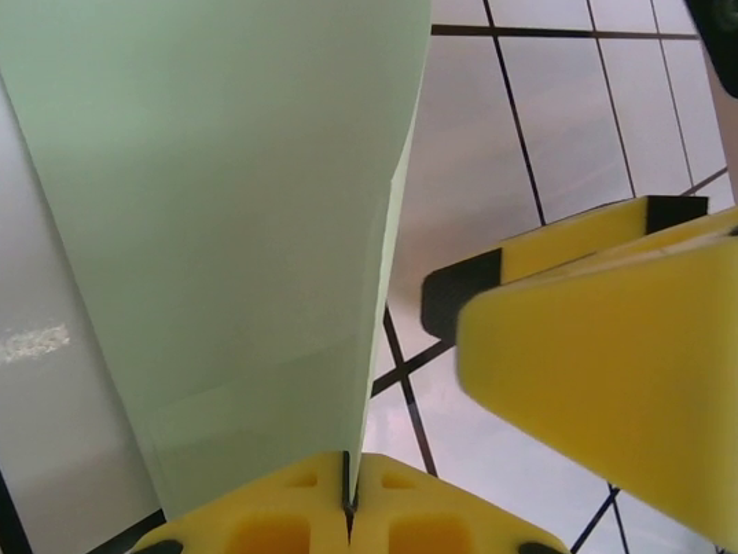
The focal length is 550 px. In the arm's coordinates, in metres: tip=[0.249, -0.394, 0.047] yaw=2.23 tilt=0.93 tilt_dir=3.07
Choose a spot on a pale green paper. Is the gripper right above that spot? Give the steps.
Pale green paper: pixel (215, 101)
Where the gripper would land: (350, 481)
Offset right in the image ≈ -0.014 m
Offset up in the image ≈ 0.079 m
Image right, in the arm's axes = (cos(yaw), sin(yaw)) = (cos(2.23), sin(2.23)) = (-0.612, 0.790)
Image up, in the arm's axes = (-sin(yaw), cos(yaw)) = (-0.790, -0.612)
Move = offset right × image right + offset up × image up = -0.014 × (-0.612, 0.790) + 0.079 × (-0.790, -0.612) = (-0.054, -0.059) m
Target = tip + move = (0.249, -0.394) + (-0.054, -0.059) = (0.195, -0.453) m
Distance to move = √((-0.054)² + (-0.059)²) = 0.080 m
Lined up (within 0.02 m)? 0.080 ≥ 0.02, so no
